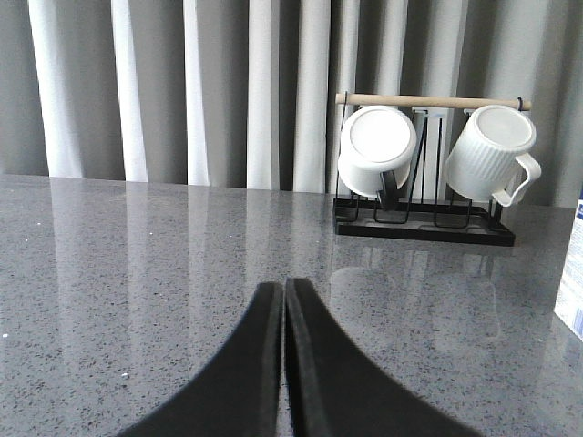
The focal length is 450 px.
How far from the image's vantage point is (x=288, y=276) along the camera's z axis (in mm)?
459

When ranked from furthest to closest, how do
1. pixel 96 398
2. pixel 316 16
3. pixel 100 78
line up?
pixel 100 78 → pixel 316 16 → pixel 96 398

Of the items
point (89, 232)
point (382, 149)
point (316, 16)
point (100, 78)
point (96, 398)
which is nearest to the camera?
point (96, 398)

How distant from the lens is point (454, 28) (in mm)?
685

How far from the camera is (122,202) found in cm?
67.2

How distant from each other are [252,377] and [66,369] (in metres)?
0.295

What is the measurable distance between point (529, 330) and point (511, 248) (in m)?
0.202

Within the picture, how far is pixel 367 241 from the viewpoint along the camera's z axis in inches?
22.14

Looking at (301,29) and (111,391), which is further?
(301,29)

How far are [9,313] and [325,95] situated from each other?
0.537 m

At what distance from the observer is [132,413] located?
0.273m

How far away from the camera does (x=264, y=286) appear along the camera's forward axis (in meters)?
0.110

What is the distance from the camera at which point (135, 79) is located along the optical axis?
750 millimetres

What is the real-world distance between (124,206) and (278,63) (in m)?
0.333

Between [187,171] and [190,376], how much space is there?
56.8 centimetres

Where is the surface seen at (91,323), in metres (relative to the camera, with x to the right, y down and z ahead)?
(-0.162, 0.101, 0.364)

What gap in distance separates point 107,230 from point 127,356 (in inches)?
10.69

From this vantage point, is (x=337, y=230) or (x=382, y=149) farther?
(x=337, y=230)

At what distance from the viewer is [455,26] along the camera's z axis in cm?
68.3

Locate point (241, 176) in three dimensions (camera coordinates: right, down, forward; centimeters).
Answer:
(-9.3, -4.1, 83.0)

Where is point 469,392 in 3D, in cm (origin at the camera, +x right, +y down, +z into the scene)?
(11.9, 13.1, 30.3)

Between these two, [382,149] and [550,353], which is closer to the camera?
[550,353]

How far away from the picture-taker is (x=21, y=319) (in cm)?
36.8
